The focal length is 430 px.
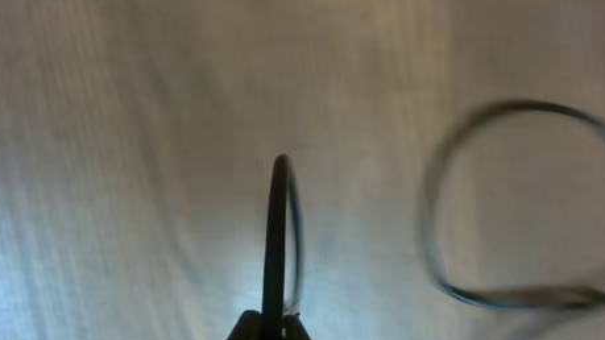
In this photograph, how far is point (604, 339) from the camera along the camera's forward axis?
10.86 inches

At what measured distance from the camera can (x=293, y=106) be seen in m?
0.24

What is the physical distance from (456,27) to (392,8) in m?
0.04

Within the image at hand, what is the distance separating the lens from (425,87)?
0.26 m

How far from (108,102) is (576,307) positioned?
30.4 centimetres

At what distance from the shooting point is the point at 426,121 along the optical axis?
0.26m

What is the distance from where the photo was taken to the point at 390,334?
9.88 inches

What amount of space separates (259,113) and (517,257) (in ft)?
0.58

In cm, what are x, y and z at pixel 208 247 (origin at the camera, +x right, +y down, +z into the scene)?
(-5.2, 4.3, 23.3)

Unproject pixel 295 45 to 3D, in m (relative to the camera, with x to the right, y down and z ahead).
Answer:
(-0.004, -0.069, 0.242)

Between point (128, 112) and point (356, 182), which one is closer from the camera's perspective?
point (128, 112)

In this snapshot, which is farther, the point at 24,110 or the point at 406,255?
the point at 406,255

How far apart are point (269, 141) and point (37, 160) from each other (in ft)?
0.41

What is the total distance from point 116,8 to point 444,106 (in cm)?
19.1

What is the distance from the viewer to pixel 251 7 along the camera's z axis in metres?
0.24

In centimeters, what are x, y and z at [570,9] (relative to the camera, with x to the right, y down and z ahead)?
(16.2, -9.7, 27.2)

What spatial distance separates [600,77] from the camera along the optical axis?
275mm

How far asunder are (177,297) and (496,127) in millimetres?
210

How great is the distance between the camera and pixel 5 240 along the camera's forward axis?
21.3cm

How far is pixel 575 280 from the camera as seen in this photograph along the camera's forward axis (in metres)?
0.27
